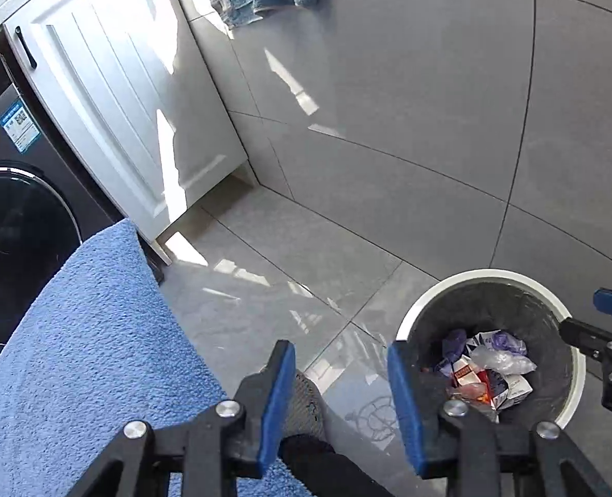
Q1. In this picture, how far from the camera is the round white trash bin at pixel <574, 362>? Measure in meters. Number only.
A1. 0.264

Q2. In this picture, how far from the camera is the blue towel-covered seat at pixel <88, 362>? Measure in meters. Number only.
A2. 0.202

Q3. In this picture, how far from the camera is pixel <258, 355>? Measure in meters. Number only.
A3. 0.691

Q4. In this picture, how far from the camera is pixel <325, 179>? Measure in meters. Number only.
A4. 0.736

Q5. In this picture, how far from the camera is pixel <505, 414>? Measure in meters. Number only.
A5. 0.380

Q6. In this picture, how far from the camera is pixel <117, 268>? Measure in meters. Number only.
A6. 0.258

